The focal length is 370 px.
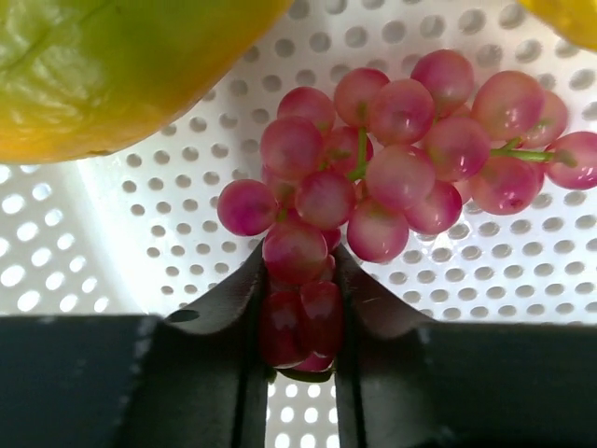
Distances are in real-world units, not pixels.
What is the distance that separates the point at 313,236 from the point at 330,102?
0.142 ft

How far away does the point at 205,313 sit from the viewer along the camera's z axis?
8.7 cm

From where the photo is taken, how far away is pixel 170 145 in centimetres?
14.1

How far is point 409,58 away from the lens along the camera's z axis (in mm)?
120

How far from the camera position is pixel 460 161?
10.2 centimetres

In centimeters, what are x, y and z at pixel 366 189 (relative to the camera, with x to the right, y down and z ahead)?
(1.9, -1.1, 11.1)

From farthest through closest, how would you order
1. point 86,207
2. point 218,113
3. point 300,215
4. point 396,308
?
point 86,207
point 218,113
point 300,215
point 396,308

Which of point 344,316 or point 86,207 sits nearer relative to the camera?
point 344,316

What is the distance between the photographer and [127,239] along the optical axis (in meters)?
0.163

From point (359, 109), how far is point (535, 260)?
101mm

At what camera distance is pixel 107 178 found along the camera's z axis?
0.492 feet

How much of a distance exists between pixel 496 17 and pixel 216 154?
0.345 ft

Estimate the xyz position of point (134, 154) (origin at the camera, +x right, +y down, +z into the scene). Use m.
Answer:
(-0.067, -0.029, 0.144)

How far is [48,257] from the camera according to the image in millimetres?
147

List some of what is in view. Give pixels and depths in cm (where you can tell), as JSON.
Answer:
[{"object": "mango", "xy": [120, 65]}, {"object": "white basket", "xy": [94, 243], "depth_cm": 16.3}]

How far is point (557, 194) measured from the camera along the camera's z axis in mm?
136

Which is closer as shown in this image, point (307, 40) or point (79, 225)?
point (307, 40)

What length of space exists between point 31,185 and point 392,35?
0.144 m
